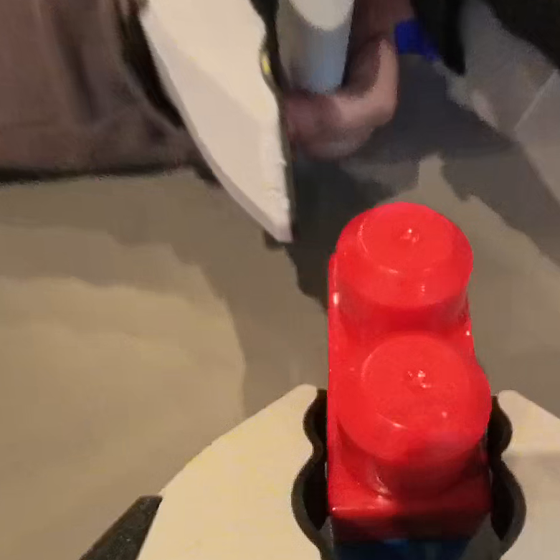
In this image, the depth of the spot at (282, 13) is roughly 206 millimeters.
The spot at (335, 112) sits 226 millimeters from the camera.
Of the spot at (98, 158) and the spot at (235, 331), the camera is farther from the spot at (98, 158).
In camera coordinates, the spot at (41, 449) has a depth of 204 millimeters.
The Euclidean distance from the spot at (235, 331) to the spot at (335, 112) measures 85 millimeters.
